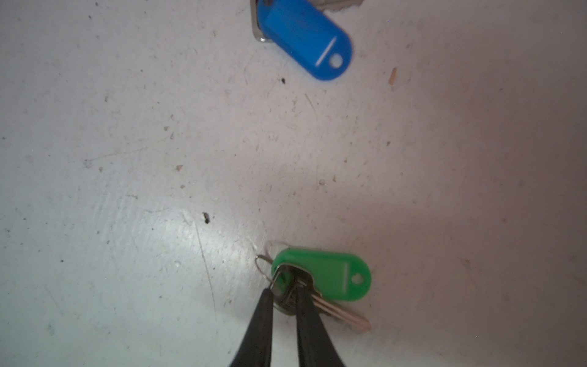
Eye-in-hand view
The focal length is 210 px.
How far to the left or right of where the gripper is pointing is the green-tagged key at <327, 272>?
Estimate: 0.9 inches to the right.
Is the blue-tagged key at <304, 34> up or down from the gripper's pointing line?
It's up in the gripper's frame.
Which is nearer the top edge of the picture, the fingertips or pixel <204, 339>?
The fingertips are nearer the top of the picture than pixel <204, 339>.
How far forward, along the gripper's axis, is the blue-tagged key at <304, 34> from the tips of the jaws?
Something like 1.9 inches.
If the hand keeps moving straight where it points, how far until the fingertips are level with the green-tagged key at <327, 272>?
That'd be 0.4 inches.
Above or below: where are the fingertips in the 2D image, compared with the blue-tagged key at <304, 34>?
The fingertips appear below the blue-tagged key at <304, 34> in the 2D image.
